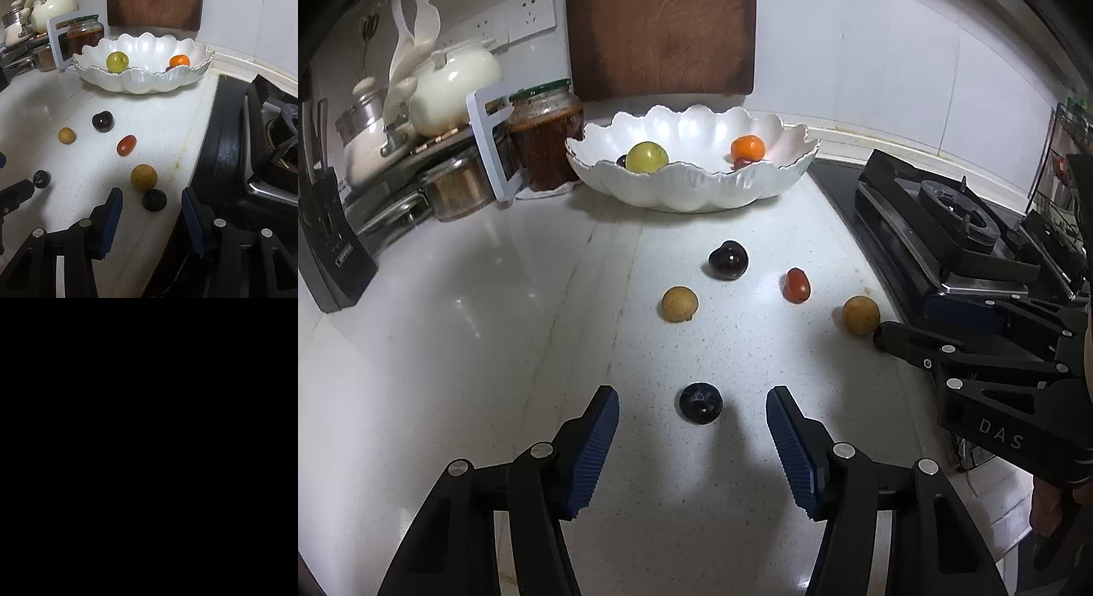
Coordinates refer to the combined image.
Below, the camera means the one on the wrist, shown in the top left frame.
- What's the minimum gripper opening that fits around the dark berry near (154, 200)? Reply in plain English.
- For the dark berry near (154, 200), the width is 0.9 in.
